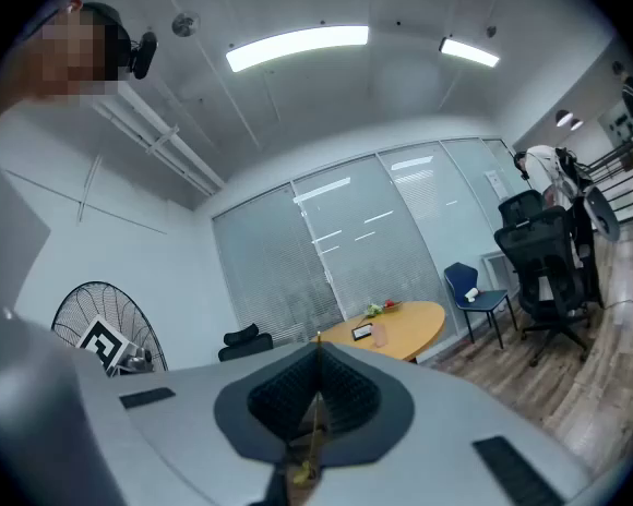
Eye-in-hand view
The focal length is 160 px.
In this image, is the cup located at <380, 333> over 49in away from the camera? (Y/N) N
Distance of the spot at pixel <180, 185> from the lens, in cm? 186.6cm
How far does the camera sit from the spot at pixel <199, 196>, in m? 1.993m
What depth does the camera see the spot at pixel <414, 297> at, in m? 1.479m
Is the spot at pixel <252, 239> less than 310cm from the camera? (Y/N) Y
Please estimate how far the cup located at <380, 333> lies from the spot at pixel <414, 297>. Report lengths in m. 1.038m
